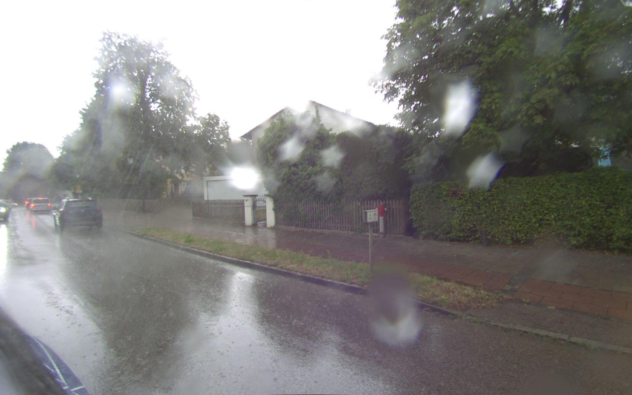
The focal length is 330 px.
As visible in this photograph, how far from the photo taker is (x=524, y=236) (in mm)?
7555

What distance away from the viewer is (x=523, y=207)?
744 centimetres

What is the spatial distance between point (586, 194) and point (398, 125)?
5.50m

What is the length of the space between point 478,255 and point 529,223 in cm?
146

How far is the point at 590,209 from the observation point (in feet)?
21.9

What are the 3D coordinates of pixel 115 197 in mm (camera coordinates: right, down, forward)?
(-19934, 162, 33496)

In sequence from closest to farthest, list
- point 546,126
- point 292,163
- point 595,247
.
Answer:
1. point 595,247
2. point 546,126
3. point 292,163

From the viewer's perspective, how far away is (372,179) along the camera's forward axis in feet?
33.1

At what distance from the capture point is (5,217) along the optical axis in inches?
947

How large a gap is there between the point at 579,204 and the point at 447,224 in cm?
274

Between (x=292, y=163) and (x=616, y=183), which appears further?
(x=292, y=163)

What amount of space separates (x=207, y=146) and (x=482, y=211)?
1030 inches

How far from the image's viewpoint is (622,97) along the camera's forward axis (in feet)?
24.4

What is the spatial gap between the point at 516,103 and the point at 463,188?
265 cm

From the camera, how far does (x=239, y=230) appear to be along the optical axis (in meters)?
12.8

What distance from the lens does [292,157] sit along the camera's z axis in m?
12.4

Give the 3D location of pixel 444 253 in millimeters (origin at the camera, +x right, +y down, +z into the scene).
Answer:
(3017, 1270, 7448)

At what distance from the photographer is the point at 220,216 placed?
16.3m

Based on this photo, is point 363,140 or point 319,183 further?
point 319,183

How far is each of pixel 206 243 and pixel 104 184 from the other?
2663 cm

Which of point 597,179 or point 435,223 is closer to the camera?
point 597,179

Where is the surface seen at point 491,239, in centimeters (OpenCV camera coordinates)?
(441, 103, 803)

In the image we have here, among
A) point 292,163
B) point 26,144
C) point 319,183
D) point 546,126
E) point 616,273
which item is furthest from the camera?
point 26,144
